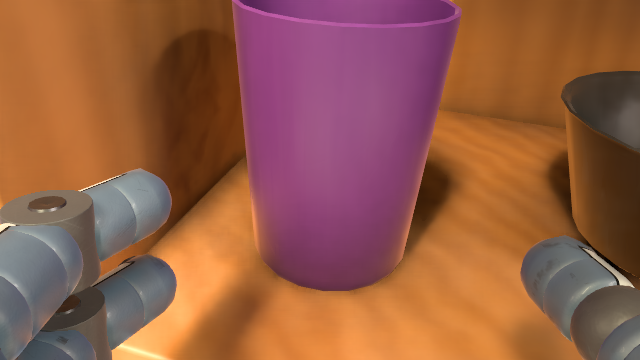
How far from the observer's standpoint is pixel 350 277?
0.19 m

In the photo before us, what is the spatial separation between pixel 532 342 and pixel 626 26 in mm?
230

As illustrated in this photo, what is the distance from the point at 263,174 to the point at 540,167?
0.19 metres

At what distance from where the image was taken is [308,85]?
0.489 ft

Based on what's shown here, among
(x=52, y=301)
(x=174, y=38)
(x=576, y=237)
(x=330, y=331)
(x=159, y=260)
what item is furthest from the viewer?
(x=576, y=237)

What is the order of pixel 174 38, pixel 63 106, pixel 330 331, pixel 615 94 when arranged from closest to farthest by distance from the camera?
pixel 63 106, pixel 330 331, pixel 174 38, pixel 615 94

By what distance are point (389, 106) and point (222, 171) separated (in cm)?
13.5

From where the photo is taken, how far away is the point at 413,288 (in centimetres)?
19.7

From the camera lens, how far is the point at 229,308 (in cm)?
18.3

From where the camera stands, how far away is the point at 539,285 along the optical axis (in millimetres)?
115

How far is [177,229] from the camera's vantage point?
223mm

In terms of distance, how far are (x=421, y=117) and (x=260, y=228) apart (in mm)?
74

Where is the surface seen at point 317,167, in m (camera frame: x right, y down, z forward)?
(-0.001, -0.004, 0.163)

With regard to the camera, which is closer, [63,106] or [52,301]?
[52,301]

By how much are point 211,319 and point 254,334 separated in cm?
1.7

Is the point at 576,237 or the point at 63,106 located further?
the point at 576,237

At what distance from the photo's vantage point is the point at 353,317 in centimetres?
18.2

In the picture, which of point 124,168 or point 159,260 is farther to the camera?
point 124,168

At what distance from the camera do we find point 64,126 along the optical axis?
15.3cm

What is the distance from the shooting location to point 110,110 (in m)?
0.17

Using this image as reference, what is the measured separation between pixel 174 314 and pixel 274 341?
3.7 cm

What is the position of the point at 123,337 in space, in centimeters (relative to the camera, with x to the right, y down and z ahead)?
(-4.4, 3.5, 11.4)

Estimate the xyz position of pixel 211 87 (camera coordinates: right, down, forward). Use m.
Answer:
(-0.050, -0.043, 0.237)
